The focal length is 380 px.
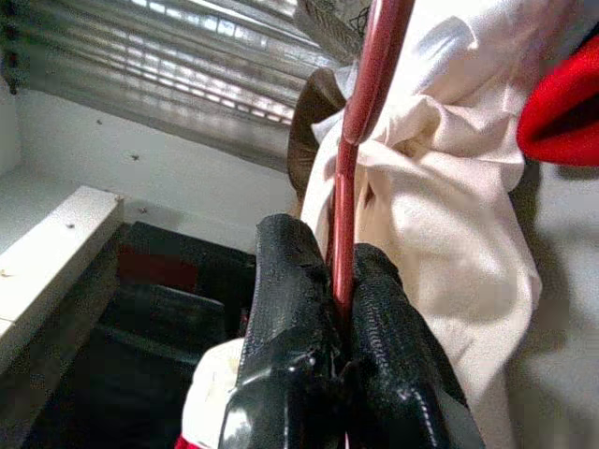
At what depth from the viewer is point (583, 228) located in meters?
0.161

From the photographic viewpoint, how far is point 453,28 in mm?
156

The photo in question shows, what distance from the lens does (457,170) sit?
168mm

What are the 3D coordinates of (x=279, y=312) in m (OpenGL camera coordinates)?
(-0.003, -0.015, -0.063)

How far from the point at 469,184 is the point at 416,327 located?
0.394 ft

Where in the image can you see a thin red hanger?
(360, 104)

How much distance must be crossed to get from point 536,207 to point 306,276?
171mm

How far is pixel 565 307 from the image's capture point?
0.159 metres

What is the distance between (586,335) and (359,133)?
0.139 meters

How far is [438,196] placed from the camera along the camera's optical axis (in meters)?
0.166

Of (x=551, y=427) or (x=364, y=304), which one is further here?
(x=551, y=427)

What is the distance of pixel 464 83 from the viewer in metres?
0.169

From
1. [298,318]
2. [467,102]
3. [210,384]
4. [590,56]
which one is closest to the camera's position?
[298,318]

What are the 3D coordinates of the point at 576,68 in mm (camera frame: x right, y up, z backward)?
(104, 58, -141)

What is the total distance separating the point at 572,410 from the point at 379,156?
0.420 ft

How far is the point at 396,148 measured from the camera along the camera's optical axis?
18.7cm

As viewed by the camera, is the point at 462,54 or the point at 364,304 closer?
the point at 364,304

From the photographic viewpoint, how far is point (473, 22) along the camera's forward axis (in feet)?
0.477
